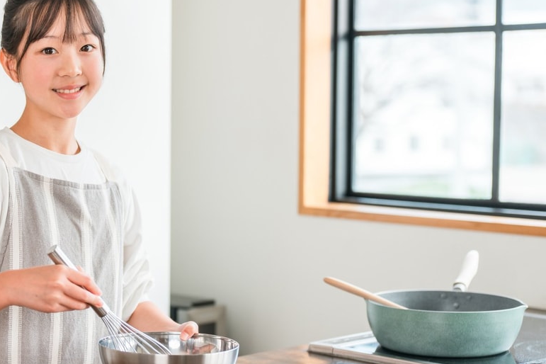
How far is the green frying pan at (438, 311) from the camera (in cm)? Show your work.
Endpoints: (324, 278), (527, 308)
True span ≈ 34.6 cm
Span in pixels = sqrt((527 - 324)^2 + (308 - 278)^2) = 205 px
Focal length ≈ 920 px
Depth = focal length * true span / span in pixels = 920 * 34.6 / 205 = 155.3 cm
